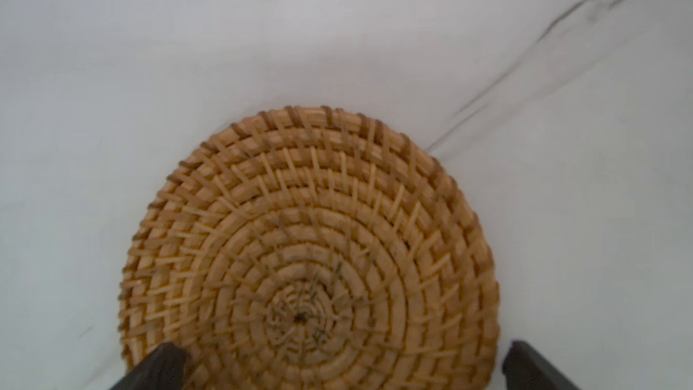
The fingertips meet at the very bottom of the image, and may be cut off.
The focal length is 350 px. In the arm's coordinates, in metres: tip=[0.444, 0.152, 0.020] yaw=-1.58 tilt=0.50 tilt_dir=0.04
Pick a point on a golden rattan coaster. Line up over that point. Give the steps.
Golden rattan coaster: at (311, 299)
Spot straight below the gripper: (343, 366)
Gap right in the image ≈ -0.009 m
Gap up in the image ≈ 0.017 m
Image right, in the arm's axes = (cos(yaw), sin(yaw)) = (cos(-1.58), sin(-1.58)) = (-0.009, -1.000)
Image up, in the arm's axes = (-sin(yaw), cos(yaw)) = (1.000, -0.009)
Move = gap right × image right + gap up × image up = -0.009 × (-0.009, -1.000) + 0.017 × (1.000, -0.009) = (0.017, 0.009) m
Target = tip + move = (0.444, 0.152) + (0.017, 0.009) = (0.461, 0.161) m
Length of the move = √(0.017² + 0.009²) = 0.019 m
Already lined up (within 0.02 m)? 0.019 < 0.02, so yes
